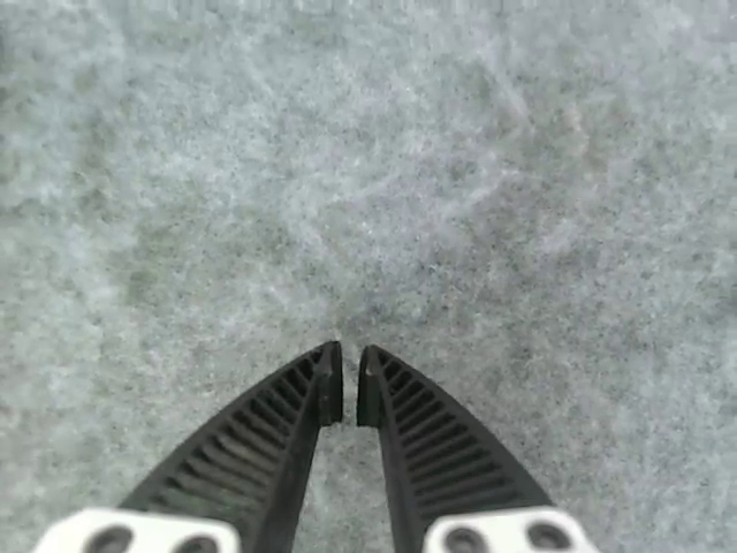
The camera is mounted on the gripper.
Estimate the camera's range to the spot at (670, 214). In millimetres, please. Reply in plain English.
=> It's 157 millimetres away.
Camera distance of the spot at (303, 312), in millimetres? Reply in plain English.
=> Close to 141 millimetres.
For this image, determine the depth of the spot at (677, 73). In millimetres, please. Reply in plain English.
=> Its depth is about 161 millimetres.
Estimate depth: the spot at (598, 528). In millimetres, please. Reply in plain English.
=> Roughly 145 millimetres from the viewpoint.
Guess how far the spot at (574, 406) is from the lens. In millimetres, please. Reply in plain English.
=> Its depth is about 148 millimetres.
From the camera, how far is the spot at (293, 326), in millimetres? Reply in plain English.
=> It's about 140 millimetres away.
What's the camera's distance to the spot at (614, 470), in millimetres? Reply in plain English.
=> Depth: 147 millimetres.
